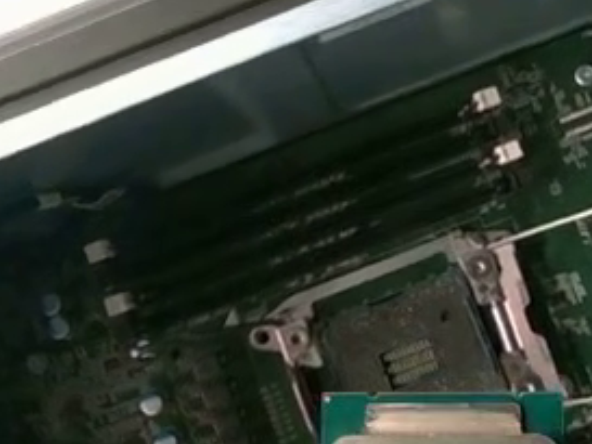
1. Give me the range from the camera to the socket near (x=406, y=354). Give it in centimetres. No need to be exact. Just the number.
31
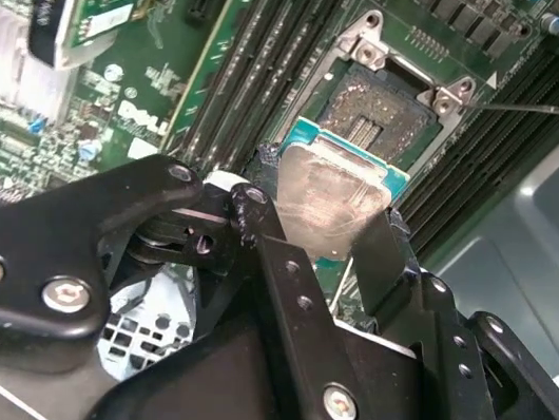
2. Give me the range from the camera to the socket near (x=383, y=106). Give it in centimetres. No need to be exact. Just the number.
20
